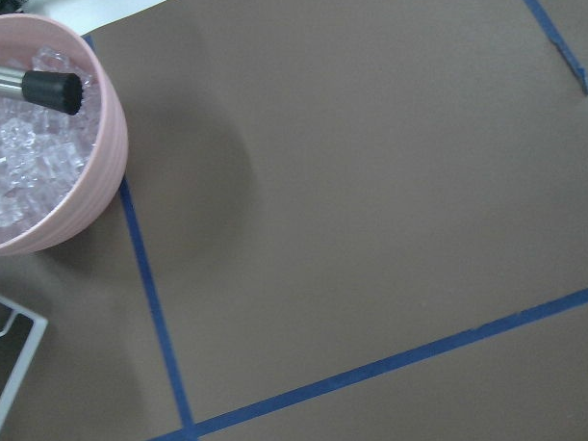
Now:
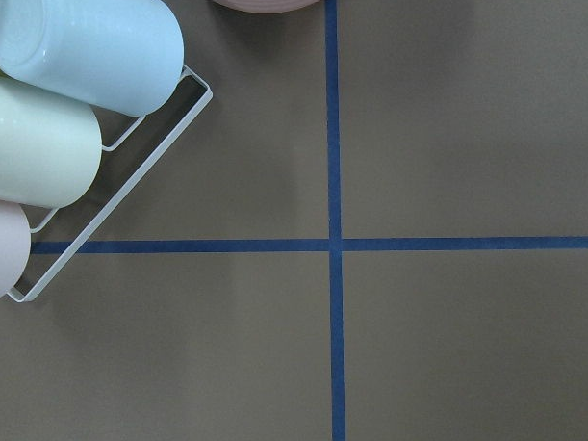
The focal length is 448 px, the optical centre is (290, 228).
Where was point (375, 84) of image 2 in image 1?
[185, 261]
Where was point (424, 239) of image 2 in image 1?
[272, 397]
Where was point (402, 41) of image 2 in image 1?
[198, 213]
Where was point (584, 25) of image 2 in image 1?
[356, 136]
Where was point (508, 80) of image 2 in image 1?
[303, 213]
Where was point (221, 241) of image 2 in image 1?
out of view
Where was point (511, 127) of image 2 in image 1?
[319, 257]
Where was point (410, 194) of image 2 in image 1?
[245, 356]
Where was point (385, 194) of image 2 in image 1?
[222, 364]
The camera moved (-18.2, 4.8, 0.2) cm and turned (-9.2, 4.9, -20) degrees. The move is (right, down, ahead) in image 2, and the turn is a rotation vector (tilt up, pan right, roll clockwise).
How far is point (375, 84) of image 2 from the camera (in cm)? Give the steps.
Same point in image 1: (185, 261)
Lens distortion: small
With the camera's turn undone = (185, 261) rotated by (9.2, -4.9, 20) degrees = (151, 144)
Shift in x = 151 - 375 = -224 px
Pixels from centre = 151 - 290 = -139 px
Depth = (focal length * move right - pixels from centre * move ahead) / shift = (448 * (-18.2) - (-139) * 0.2) / (-224) = (-8153.6 - (-27.8)) / (-224) = -8125.8 / (-224) = 36.3 cm
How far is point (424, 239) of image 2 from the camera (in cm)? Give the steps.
Same point in image 1: (272, 397)
Lens distortion: small
With the camera's turn undone = (272, 397) rotated by (9.2, -4.9, 20) degrees = (193, 300)
Shift in x = 193 - 424 = -231 px
Pixels from centre = 193 - 290 = -97 px
Depth = (focal length * move right - pixels from centre * move ahead) / shift = (448 * (-18.2) - (-97) * 0.2) / (-231) = (-8153.6 - (-19.4)) / (-231) = -8134.2 / (-231) = 35.2 cm
